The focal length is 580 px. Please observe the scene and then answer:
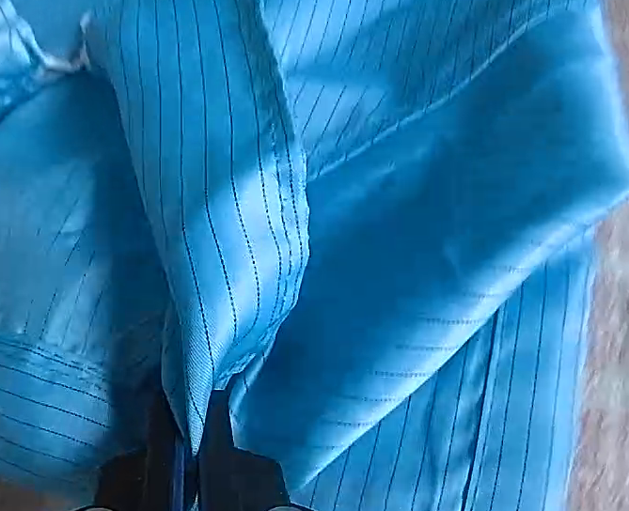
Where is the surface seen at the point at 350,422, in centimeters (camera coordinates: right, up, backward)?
(0.9, -3.6, -12.1)

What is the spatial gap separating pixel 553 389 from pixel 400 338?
0.041 m

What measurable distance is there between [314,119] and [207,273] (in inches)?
2.61

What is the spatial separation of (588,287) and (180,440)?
10.9 centimetres

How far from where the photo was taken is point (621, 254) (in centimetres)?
15.0

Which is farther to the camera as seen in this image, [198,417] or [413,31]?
[413,31]

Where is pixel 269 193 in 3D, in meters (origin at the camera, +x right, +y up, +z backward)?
(-0.009, 0.012, -0.112)

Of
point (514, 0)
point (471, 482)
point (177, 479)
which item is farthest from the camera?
point (514, 0)

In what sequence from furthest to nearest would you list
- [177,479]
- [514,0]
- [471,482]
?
[514,0], [471,482], [177,479]

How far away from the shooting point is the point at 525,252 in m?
0.127

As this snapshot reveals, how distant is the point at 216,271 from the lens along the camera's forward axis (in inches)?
4.21

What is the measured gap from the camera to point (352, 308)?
0.132 meters

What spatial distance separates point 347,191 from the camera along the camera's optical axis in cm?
14.9

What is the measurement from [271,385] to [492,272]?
0.184ft

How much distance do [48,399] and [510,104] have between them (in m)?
0.138

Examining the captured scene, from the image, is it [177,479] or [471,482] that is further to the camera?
[471,482]

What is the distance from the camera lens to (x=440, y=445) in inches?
4.82

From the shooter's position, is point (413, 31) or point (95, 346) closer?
point (95, 346)

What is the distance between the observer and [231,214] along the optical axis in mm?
109

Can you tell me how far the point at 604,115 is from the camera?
136 millimetres

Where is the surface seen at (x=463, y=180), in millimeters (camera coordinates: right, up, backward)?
(38, 18, -141)

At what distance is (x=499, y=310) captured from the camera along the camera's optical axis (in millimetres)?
137

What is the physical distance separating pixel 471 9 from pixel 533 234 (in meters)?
0.076
